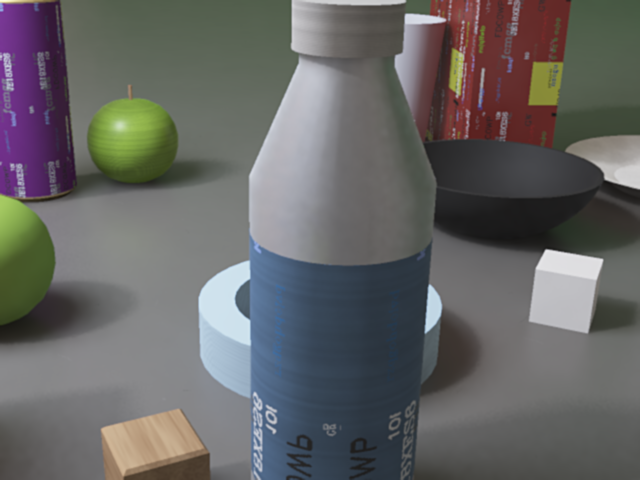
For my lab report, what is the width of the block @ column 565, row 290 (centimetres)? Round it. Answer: ~3 cm
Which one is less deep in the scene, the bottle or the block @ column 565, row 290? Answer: the bottle
